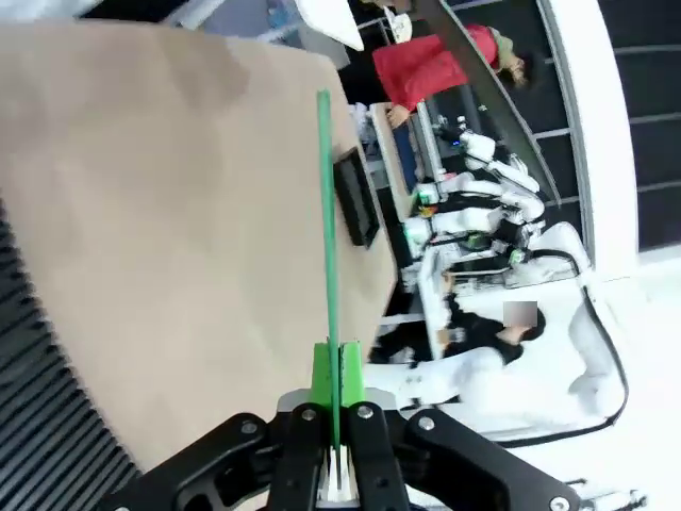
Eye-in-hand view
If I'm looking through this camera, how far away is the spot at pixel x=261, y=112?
49.5 cm
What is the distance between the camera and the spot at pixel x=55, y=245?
20.6 cm
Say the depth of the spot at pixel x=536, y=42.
348.0 cm
